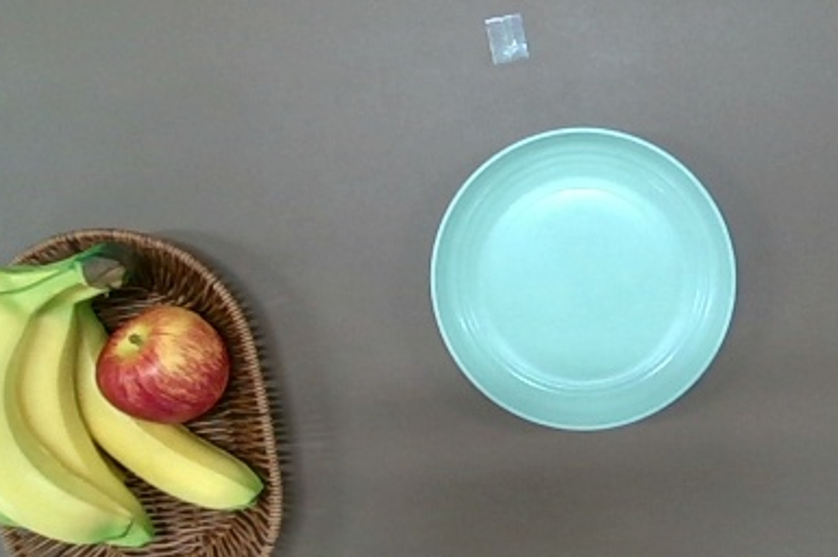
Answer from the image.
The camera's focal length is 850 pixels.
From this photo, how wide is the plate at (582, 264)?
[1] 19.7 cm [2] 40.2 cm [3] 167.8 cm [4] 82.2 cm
[1] 19.7 cm
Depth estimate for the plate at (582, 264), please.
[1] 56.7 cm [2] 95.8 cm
[1] 56.7 cm
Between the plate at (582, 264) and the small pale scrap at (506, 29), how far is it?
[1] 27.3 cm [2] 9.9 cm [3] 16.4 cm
[3] 16.4 cm
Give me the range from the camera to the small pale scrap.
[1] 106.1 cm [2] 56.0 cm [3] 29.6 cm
[2] 56.0 cm
